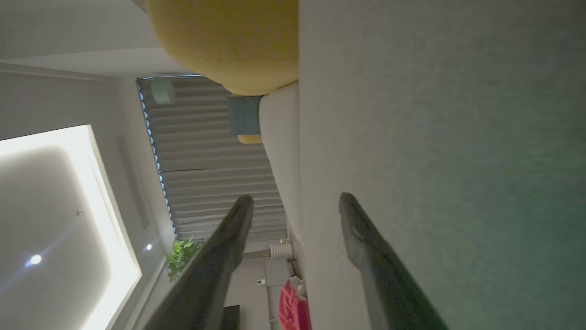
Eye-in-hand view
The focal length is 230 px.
How far away does the surface at column 97, row 239 sit from the point where this was shot? Answer: About 2.61 m.
Please report the distance between the lens and the surface at column 137, row 178. Answer: The surface at column 137, row 178 sits about 3.64 m away.
What's the depth to the surface at column 50, row 134? Answer: Around 2.09 m.
